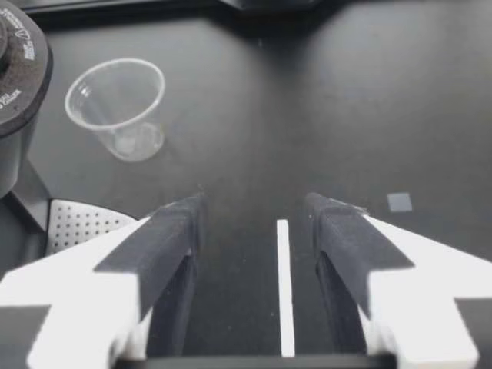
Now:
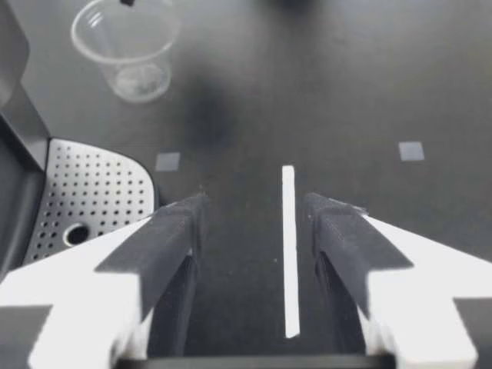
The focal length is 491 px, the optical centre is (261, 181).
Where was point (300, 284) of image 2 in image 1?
[295, 336]
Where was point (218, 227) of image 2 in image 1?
[214, 282]
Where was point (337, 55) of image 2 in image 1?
[323, 110]
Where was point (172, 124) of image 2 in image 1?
[168, 181]
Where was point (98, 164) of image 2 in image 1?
[97, 223]
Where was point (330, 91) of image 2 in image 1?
[318, 145]
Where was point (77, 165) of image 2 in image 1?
[77, 224]
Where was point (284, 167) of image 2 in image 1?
[278, 221]
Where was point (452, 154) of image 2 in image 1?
[436, 203]
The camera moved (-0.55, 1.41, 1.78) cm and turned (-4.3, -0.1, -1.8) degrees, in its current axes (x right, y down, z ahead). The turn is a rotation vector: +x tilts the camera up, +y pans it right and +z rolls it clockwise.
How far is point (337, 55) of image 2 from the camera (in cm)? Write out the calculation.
In image 1: (323, 110)
Lens distortion: small
Without the rotation = (323, 110) rotated by (4.3, 0.1, 1.8) degrees = (328, 74)
Parallax in y = 74 - 55 = 19 px
Pixels from centre = 74 - 181 = -107 px
Depth = (focal length × move down - pixels from centre × move ahead) / parallax = (491 × 1.41 - (-107) × 1.78) / 19 = (692.31 - (-190.46)) / 19 = 882.77 / 19 = 46.5 cm
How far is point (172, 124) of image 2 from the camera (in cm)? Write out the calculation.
In image 1: (168, 181)
Lens distortion: small
Without the rotation = (168, 181) rotated by (4.3, 0.1, 1.8) degrees = (169, 141)
Parallax in y = 141 - 124 = 17 px
Pixels from centre = 141 - 181 = -40 px
Depth = (focal length × move down - pixels from centre × move ahead) / parallax = (491 × 1.41 - (-40) × 1.78) / 17 = (692.31 - (-71.2)) / 17 = 763.51 / 17 = 44.9 cm
